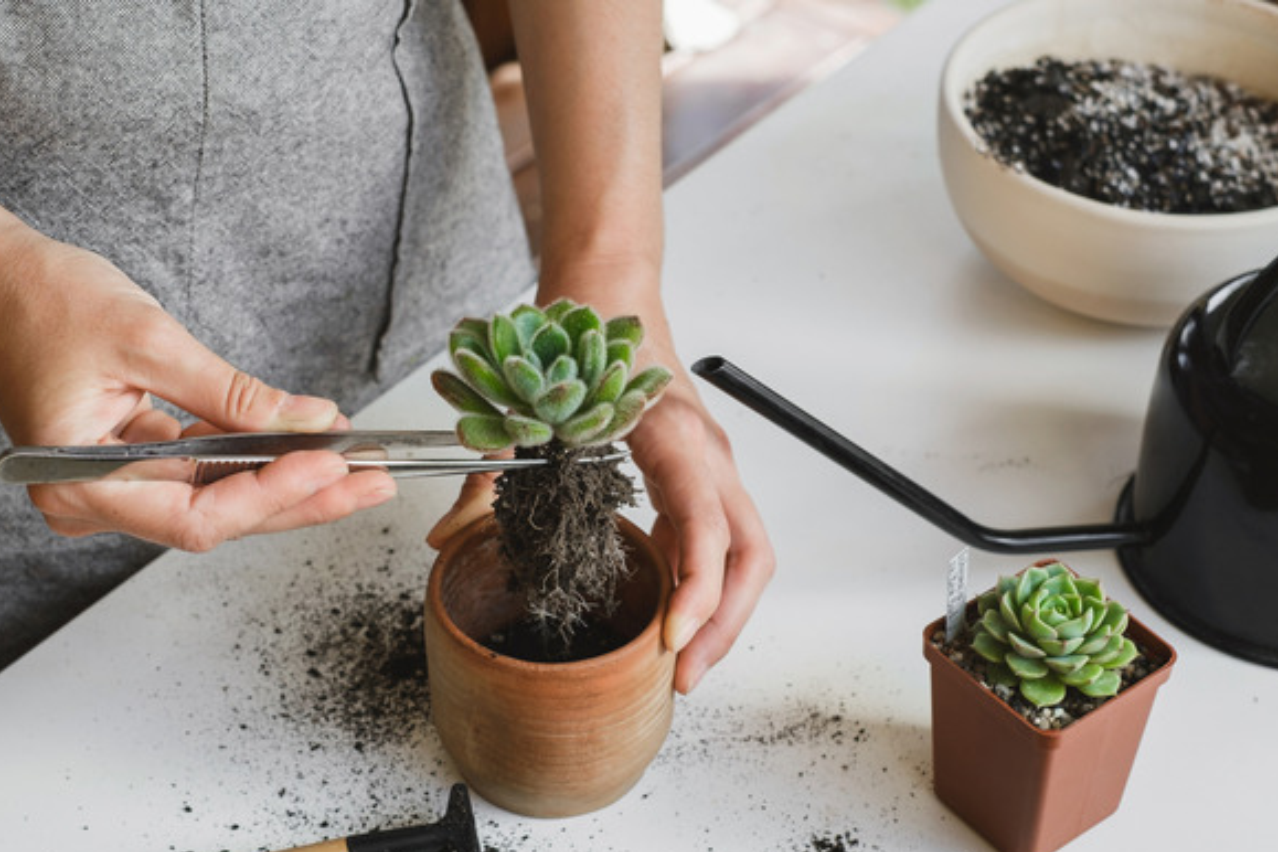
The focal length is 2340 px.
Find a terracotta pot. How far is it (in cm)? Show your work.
Location: (546, 700)
Endpoints: (440, 552), (630, 789)
Size in pixels = √((630 - 440)² + (789 - 552)²) = 304 px
Physical size ≈ 11.6 cm
Depth = focal length × physical size / size in pixels = 2340 × 11.6 / 304 = 89.3 cm
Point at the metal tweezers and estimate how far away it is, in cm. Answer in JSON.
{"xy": [248, 458], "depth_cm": 86.7}
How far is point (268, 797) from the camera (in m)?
0.94
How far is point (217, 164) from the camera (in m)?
1.05
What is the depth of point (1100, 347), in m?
1.14
